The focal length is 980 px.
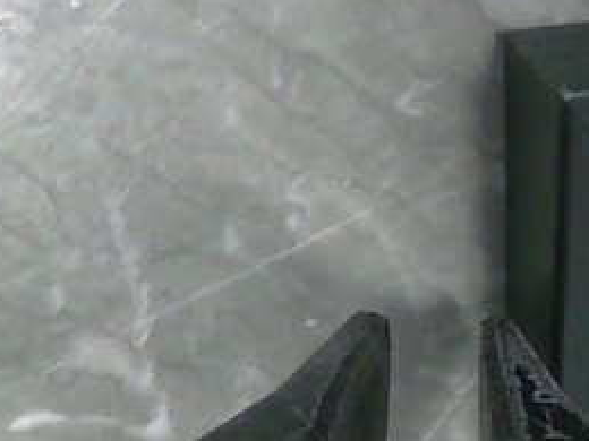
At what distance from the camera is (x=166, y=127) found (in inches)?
5.65

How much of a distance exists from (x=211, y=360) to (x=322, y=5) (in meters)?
0.06

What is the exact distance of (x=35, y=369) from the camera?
6.32 inches

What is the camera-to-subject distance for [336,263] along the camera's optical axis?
0.16 meters

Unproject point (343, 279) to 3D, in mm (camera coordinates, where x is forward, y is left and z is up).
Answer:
(158, -8, -9)

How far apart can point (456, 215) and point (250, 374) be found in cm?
4.3

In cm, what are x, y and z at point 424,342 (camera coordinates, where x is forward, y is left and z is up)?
(16.6, -2.3, -2.1)

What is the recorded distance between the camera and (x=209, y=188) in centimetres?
14.9

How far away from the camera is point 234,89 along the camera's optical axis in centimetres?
14.2

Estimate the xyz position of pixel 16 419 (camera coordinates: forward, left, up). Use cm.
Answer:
(16.4, 4.3, -3.1)

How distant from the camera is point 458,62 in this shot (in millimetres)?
142

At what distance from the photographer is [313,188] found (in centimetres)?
15.0

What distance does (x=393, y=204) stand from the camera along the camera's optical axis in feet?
0.50

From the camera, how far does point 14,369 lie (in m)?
0.16
